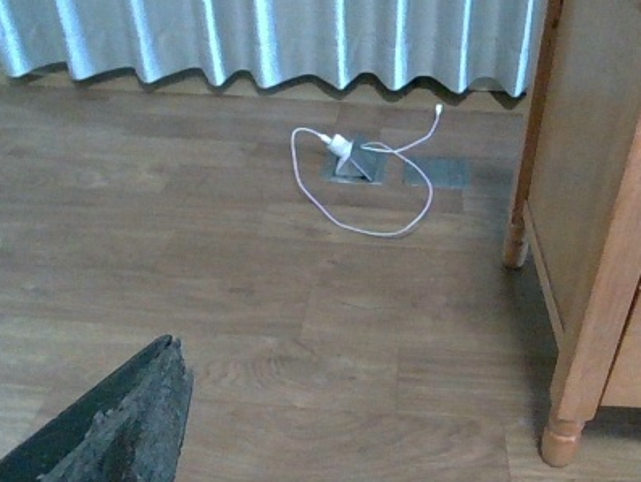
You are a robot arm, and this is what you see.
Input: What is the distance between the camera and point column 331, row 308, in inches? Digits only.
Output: 36.9
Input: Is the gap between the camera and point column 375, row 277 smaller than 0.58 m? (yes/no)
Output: No.
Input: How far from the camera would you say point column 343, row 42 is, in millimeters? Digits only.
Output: 1473
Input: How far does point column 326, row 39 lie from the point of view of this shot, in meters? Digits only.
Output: 1.483
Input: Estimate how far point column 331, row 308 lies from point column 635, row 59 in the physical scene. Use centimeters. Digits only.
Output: 58.4
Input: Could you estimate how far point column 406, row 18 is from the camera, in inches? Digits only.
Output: 56.2
